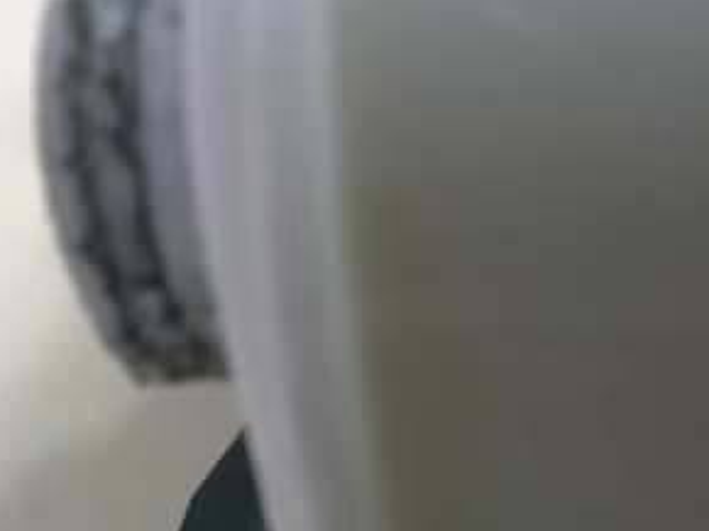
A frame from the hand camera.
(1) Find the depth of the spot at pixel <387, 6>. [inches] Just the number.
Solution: 2
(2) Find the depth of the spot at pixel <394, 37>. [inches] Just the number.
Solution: 2
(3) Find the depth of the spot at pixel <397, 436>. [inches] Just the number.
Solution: 2
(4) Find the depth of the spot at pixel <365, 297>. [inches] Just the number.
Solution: 2
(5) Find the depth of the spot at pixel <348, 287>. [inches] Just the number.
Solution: 2
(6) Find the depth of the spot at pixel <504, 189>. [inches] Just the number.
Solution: 2
